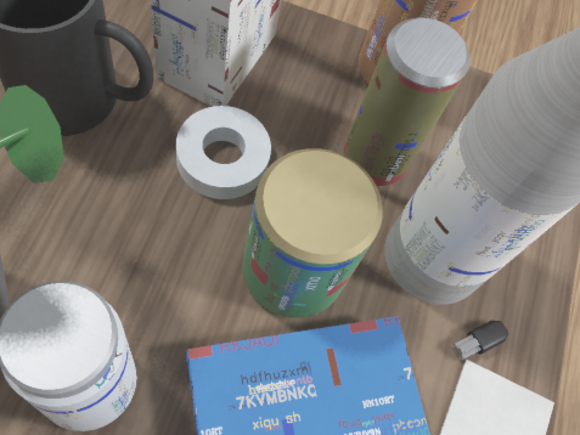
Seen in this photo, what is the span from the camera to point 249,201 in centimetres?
49.4

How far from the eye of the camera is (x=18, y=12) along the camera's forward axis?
47.1 centimetres

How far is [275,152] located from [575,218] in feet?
0.799

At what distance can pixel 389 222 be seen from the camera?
502mm

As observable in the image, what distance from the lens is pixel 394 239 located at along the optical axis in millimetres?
467

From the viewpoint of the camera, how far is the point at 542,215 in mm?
346

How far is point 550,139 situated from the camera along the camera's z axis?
0.991 ft

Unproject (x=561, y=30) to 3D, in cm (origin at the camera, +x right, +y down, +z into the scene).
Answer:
(59.1, -40.7, 145.9)

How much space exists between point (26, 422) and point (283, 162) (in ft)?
0.744

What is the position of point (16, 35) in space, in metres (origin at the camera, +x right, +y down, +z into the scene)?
(-0.164, -0.109, 0.396)

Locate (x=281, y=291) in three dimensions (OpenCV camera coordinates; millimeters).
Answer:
(-5, 46, 414)

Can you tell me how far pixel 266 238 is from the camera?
0.371 m

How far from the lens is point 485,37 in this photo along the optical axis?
142.1cm

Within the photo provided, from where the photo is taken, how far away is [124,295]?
1.474ft
